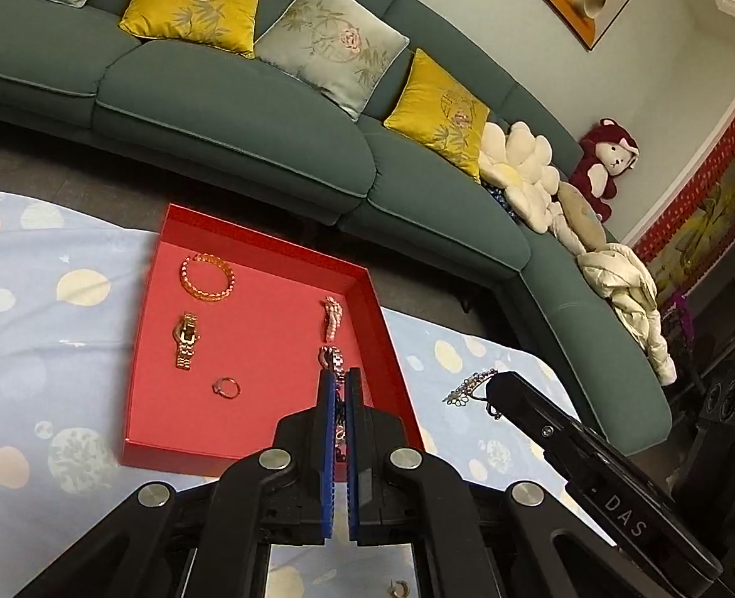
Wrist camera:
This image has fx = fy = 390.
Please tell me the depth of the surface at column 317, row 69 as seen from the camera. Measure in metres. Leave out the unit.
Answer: 1.029
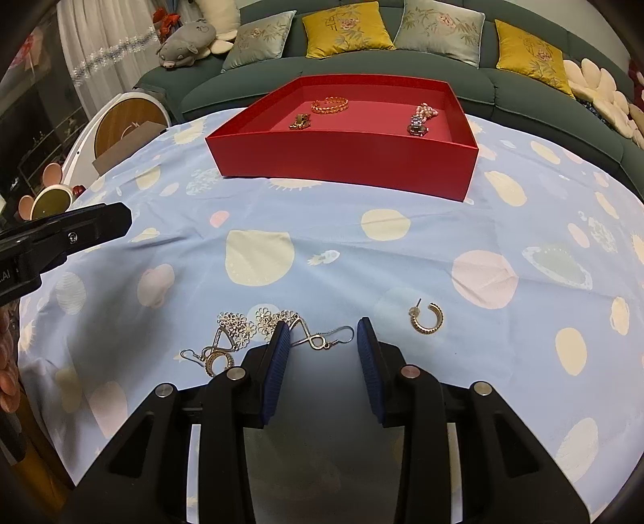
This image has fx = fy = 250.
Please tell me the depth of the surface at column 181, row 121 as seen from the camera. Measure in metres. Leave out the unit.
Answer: 1.022
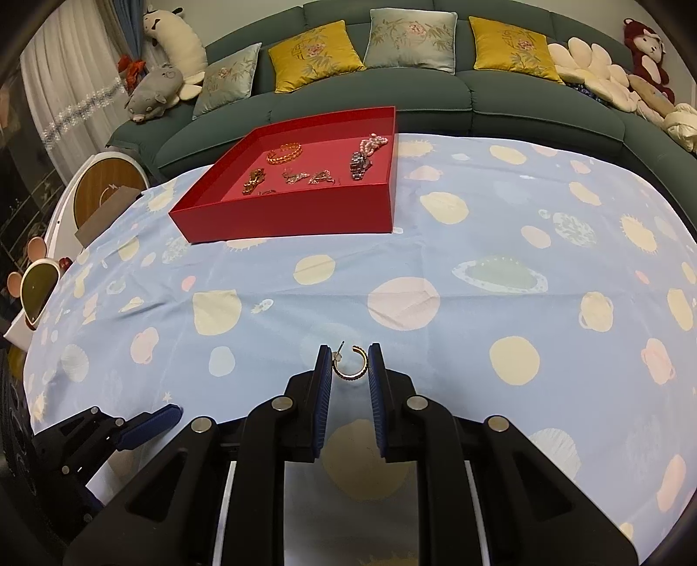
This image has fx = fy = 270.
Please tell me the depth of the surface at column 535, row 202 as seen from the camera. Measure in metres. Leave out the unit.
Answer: 0.216
